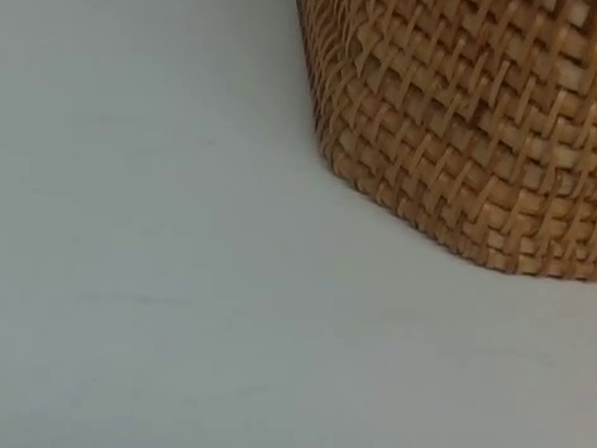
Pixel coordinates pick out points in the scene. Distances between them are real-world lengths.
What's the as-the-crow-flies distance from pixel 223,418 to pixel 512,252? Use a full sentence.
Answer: Measured in 3D, the distance from pixel 223,418 to pixel 512,252 is 9.8 cm.
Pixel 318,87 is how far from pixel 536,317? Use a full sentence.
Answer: The distance from pixel 536,317 to pixel 318,87 is 9.4 cm.
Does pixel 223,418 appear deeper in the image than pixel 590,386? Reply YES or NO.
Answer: NO
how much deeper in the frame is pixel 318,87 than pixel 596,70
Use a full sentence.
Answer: Pixel 318,87 sits deeper in the scene than pixel 596,70, by 7.0 cm.
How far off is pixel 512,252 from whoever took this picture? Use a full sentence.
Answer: Seen from the camera, pixel 512,252 lies at a depth of 30.7 cm.
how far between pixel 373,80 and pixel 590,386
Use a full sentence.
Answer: Pixel 373,80 and pixel 590,386 sit about 9.5 cm from each other.
